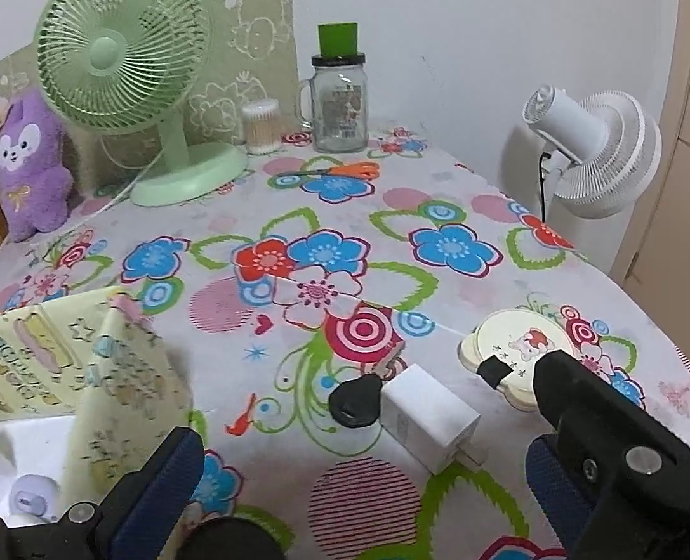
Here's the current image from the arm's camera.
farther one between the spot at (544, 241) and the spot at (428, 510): spot at (544, 241)
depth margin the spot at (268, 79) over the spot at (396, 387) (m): 0.38
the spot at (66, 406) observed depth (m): 0.19
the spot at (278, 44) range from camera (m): 0.54
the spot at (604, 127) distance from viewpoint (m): 0.59
